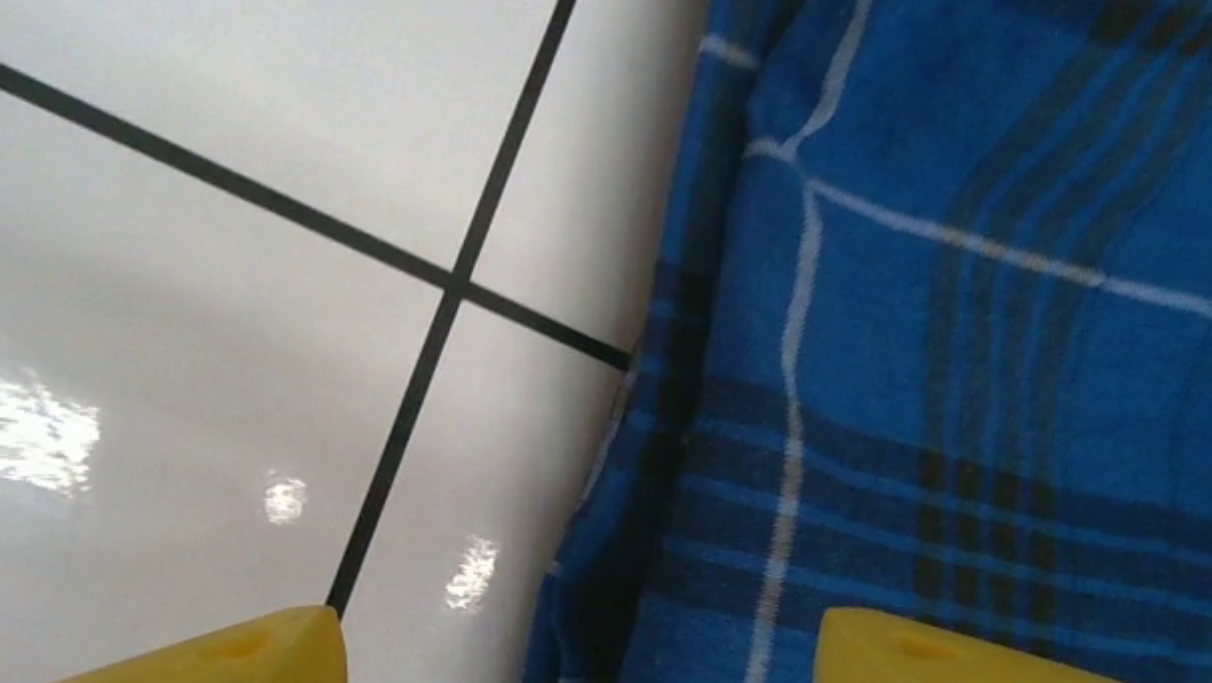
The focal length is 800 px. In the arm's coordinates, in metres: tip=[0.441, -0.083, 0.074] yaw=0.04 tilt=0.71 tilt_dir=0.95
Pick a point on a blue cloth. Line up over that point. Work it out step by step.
Blue cloth: at (835, 284)
Where the gripper would land: (418, 561)
Offset right in the picture ~ 0.080 m
Offset up in the picture ~ 0.055 m
Picture right, in the arm's axes = (cos(yaw), sin(yaw)) = (cos(0.04), sin(0.04)) = (0.999, 0.040)
Picture up, in the arm's axes = (-sin(yaw), cos(yaw)) = (-0.040, 0.999)
Move = offset right * picture right + offset up * picture up = 0.080 * (0.999, 0.040) + 0.055 * (-0.040, 0.999) = (0.078, 0.058) m
Target = tip + move = (0.441, -0.083) + (0.078, 0.058) = (0.519, -0.025) m
Distance to move = sqrt(0.078**2 + 0.058**2) = 0.097 m
Already lined up (within 0.02 m)? 0.097 >= 0.02, so no
